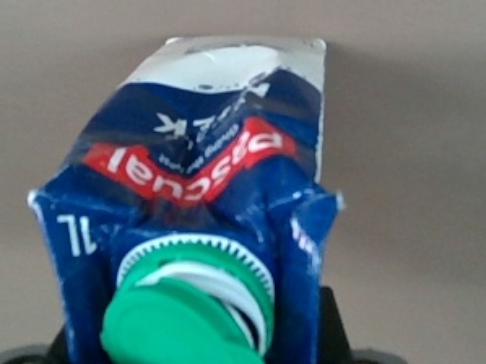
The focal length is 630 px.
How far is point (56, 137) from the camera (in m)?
0.329
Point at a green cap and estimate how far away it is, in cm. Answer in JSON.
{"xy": [181, 337], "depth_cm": 10.6}
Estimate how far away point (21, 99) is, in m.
0.326
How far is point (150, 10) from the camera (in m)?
0.311
